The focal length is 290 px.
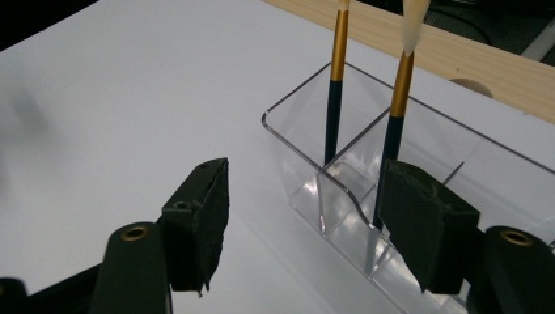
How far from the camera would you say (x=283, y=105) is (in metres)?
0.154

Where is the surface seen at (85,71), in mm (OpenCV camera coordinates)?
(-261, -117, 385)

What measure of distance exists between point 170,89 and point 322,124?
218 mm

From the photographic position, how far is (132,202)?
0.256 m

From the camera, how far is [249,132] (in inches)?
10.87

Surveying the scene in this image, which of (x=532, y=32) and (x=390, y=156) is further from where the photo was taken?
(x=532, y=32)

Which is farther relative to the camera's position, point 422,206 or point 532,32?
point 532,32

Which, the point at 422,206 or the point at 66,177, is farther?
the point at 66,177

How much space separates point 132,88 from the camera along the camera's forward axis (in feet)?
1.140

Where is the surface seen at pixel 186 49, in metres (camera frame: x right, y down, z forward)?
(-0.119, -0.142, 0.372)

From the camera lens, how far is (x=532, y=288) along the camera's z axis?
0.050 metres

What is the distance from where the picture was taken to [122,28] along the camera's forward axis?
432 mm

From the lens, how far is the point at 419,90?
27.3 cm

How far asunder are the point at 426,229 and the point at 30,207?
0.343 m

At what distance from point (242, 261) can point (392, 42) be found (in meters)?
0.310

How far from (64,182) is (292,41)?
29.1cm

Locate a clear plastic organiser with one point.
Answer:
(308, 149)

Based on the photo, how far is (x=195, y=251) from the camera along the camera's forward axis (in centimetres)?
6.9
